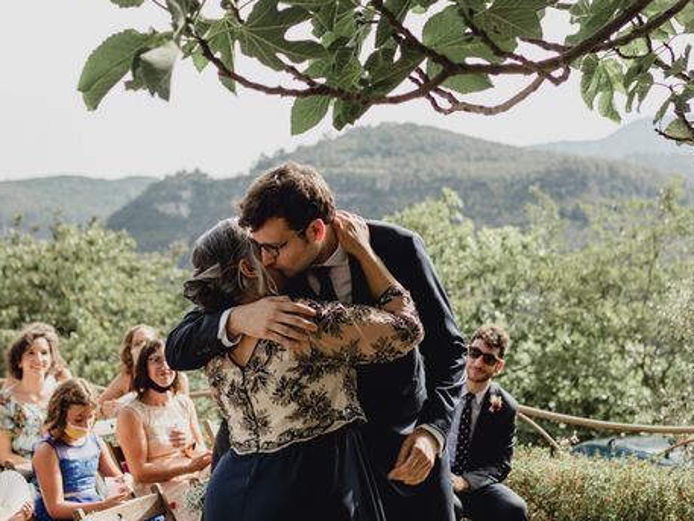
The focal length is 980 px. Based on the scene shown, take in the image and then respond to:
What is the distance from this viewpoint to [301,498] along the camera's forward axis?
2.54 meters

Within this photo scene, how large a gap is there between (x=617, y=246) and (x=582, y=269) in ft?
7.82

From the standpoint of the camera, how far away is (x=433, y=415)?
280cm

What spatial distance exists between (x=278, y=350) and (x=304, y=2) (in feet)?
4.57

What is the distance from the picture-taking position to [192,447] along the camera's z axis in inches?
221

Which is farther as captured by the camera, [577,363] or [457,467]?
[577,363]

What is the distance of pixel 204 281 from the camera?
8.63 ft

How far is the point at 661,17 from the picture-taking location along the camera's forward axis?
4.56ft

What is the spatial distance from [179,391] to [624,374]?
13.9 m

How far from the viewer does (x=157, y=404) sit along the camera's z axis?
218 inches

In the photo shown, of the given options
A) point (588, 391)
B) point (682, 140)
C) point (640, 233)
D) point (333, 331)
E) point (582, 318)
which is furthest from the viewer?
point (640, 233)

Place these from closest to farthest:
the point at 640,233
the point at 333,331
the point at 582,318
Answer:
the point at 333,331 < the point at 582,318 < the point at 640,233

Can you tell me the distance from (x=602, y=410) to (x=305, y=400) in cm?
1630

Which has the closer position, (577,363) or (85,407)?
(85,407)

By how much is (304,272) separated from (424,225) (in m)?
24.3

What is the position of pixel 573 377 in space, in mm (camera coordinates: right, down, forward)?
(4141, 2144, 18144)

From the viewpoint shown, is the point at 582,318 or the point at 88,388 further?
the point at 582,318

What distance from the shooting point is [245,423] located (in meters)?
2.65

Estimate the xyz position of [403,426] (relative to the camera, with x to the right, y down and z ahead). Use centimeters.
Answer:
(16, 47, 278)

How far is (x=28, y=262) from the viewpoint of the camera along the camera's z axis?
26805 mm

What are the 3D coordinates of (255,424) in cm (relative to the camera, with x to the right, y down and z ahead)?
(-24, 44, 262)

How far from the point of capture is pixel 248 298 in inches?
102

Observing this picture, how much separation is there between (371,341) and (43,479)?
315 centimetres
